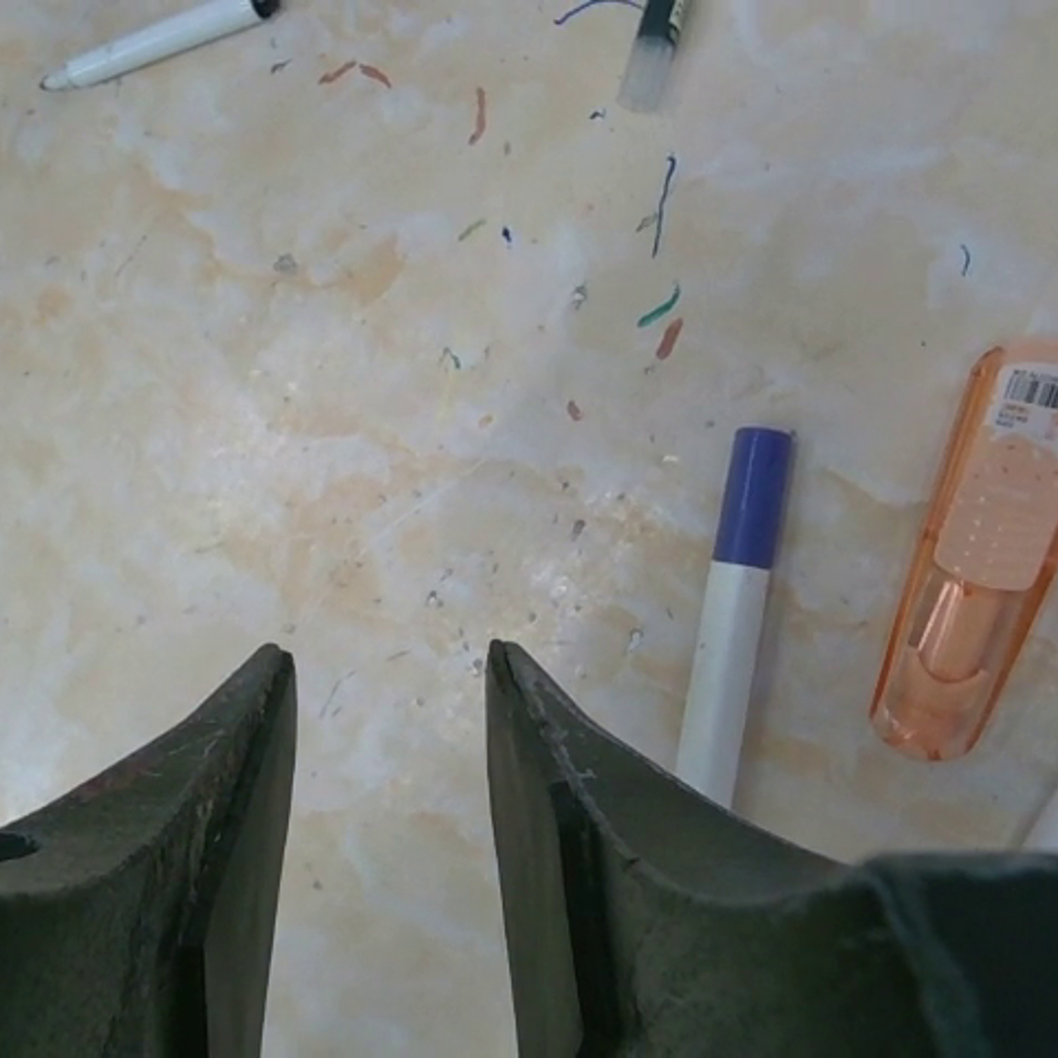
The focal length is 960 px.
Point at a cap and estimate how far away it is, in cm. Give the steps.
Position in the image: (763, 446)
Opposite edges: (742, 566), (767, 429)
Size in the image = √((767 - 742)² + (566 - 429)²) = 139 px
Actual size ≈ 3.0 cm
Depth = focal length × actual size / size in the image = 960 × 3.0 / 139 = 20.7 cm
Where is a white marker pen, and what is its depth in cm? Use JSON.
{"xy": [133, 45], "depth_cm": 28.7}
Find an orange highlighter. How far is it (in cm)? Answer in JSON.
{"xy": [1050, 391], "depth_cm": 18.2}
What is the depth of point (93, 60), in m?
0.292
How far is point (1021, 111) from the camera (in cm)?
19.8
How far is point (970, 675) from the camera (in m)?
0.188
